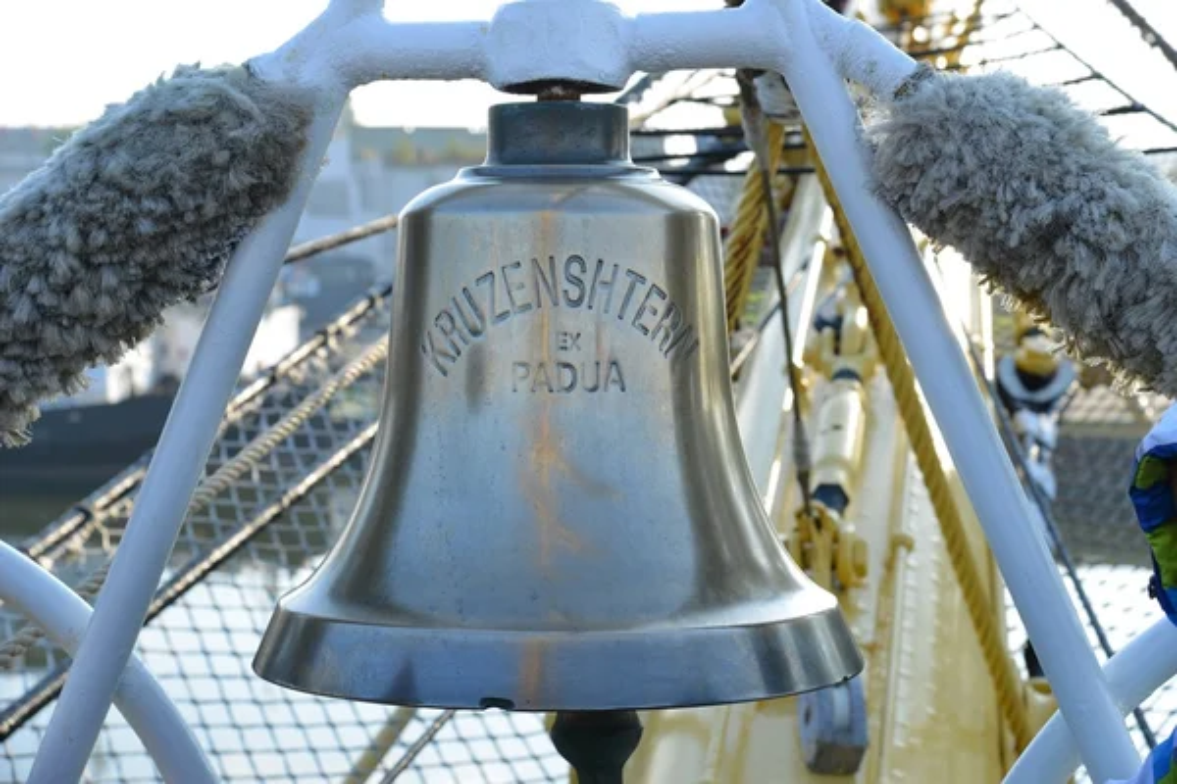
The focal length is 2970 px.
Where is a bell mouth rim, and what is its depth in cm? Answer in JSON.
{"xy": [560, 661], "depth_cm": 196.7}
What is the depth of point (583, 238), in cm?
206.8
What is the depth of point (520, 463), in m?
2.087
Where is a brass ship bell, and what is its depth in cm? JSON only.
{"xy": [560, 461], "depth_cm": 208.5}
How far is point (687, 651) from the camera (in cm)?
199.0
